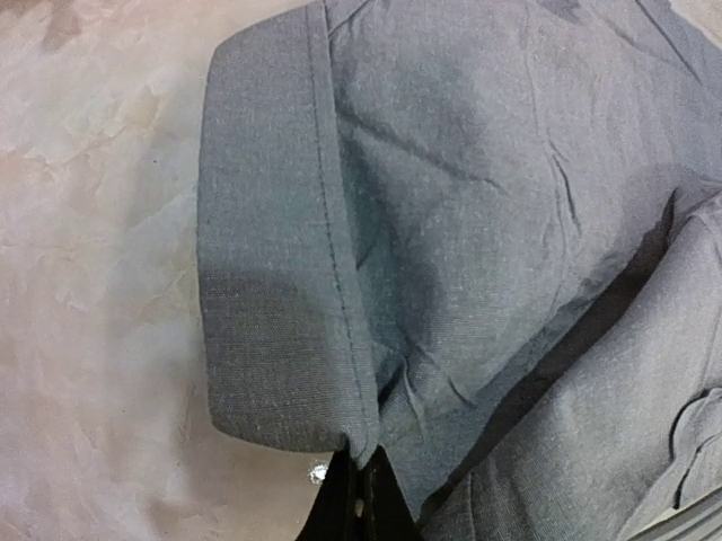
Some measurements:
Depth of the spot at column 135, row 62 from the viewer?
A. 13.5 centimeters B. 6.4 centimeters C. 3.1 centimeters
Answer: A
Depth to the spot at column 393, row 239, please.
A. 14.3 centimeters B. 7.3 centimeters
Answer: A
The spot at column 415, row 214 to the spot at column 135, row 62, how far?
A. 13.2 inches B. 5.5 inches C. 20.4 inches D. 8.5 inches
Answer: B
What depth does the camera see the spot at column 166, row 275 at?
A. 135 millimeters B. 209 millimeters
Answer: A
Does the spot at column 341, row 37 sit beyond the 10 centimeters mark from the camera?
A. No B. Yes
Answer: B
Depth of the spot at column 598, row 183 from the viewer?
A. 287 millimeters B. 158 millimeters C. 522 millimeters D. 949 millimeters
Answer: B
